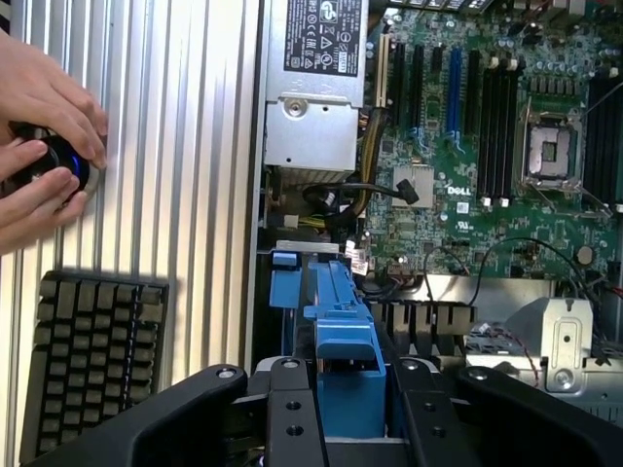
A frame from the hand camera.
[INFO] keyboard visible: Y.
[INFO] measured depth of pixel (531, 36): 17 inches.
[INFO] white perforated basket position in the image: No white perforated basket in view.
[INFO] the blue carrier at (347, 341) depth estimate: 5 inches.
